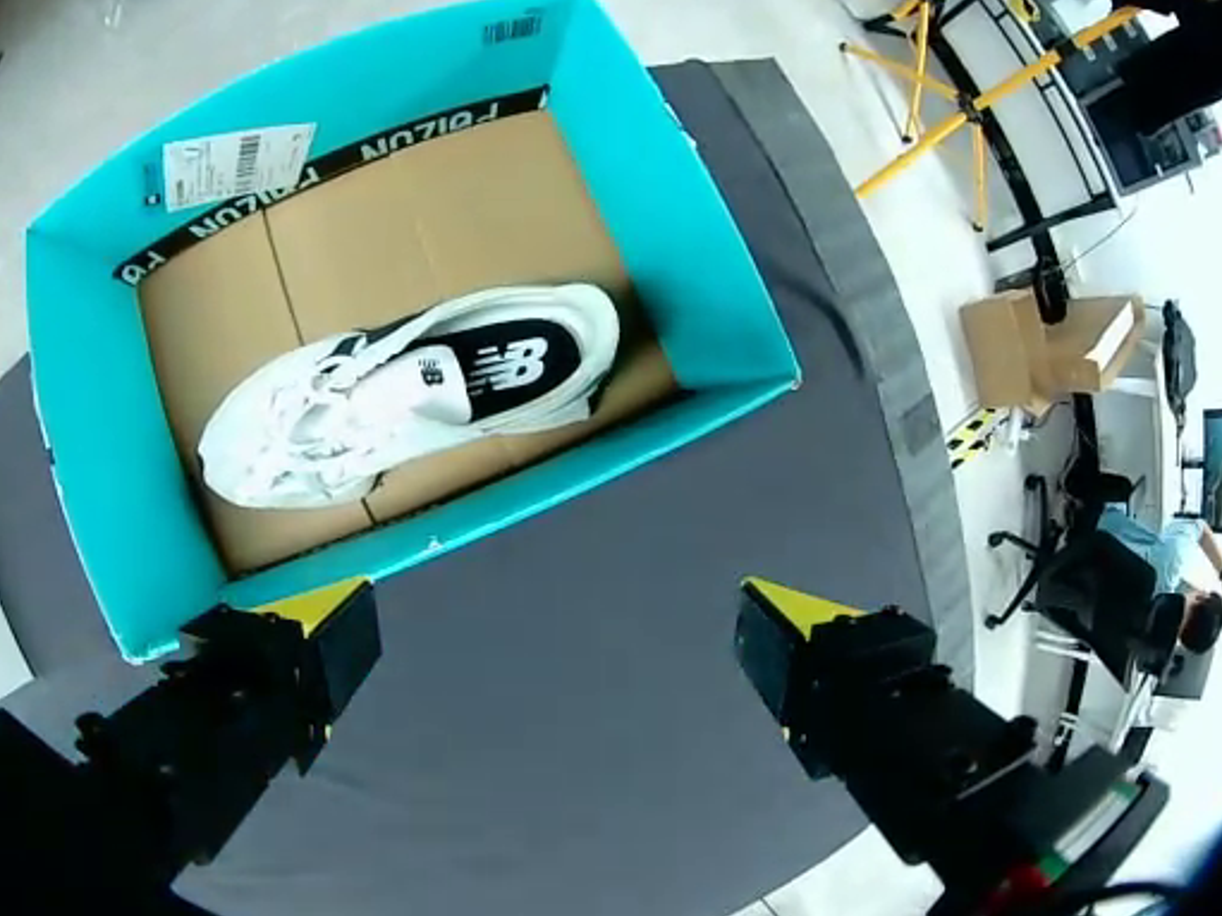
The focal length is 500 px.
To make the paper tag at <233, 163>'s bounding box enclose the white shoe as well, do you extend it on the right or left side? right
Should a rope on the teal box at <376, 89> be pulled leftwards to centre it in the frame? no
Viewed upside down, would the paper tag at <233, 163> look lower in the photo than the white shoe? yes
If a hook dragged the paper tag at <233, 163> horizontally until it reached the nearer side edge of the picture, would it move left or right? left
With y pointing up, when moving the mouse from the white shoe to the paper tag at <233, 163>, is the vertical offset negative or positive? positive
